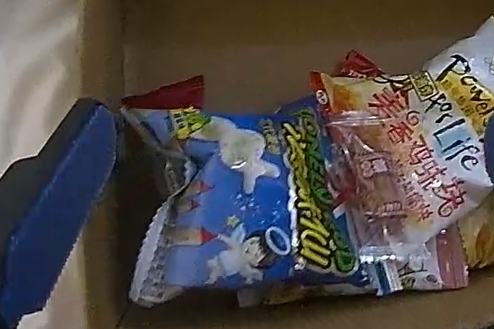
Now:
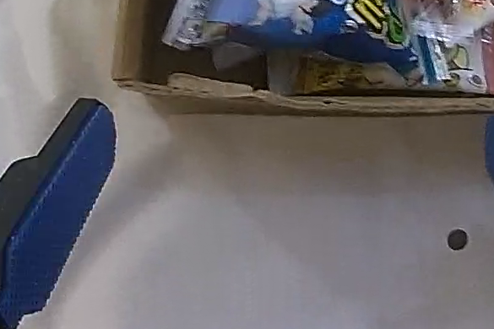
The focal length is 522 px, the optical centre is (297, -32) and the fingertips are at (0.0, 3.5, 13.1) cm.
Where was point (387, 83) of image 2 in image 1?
[346, 292]
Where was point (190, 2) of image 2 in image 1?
[149, 263]
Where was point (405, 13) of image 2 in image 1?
[356, 233]
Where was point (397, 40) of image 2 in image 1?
[346, 268]
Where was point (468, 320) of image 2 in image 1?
out of view
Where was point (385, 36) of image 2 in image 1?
[334, 269]
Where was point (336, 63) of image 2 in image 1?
[295, 285]
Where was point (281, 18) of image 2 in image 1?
[231, 275]
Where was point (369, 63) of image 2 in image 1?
[325, 284]
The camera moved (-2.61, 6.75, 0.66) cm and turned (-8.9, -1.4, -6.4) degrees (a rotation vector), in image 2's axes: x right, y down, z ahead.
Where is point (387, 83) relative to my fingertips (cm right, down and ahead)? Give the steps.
Match in image 1: (346, 292)
Lens distortion: too large to triangulate
Depth by eye ≈ 21.4 cm
Right of the camera ≈ 3.8 cm
Down from the camera ≈ 4.9 cm
From the fingertips = (right, down, depth) − fingertips = (3.8, 4.9, 21.4) − (0.0, 3.5, 13.1) = (3.8, 1.4, 8.3) cm
Would closing now pinch that exact spot? no
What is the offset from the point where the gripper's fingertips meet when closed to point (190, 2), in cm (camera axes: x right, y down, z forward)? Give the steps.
Match in image 1: (149, 263)
Lens distortion: too large to triangulate
Depth by eye ≈ 18.0 cm
Right of the camera = (x − centre x) × depth / focal length = (190 − 297) × 18.0 / 522 = -3.7 cm
Down from the camera = (y − centre y) × depth / focal length = (2 − (-32)) × 18.0 / 522 = 1.2 cm
From the fingertips = (right, down, depth) − fingertips = (-3.7, 1.2, 18.0) − (0.0, 3.5, 13.1) = (-3.7, -2.3, 4.9) cm
Would closing now pinch that exact spot? no
